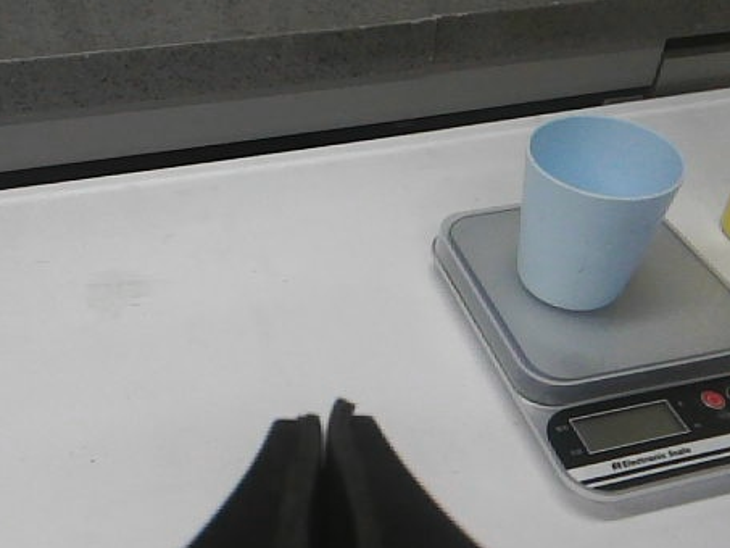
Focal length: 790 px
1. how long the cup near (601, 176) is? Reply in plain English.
Physically, the cup near (601, 176) is about 102 millimetres in length.
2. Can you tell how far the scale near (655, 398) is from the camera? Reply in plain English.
The scale near (655, 398) appears at a camera distance of 405 millimetres.
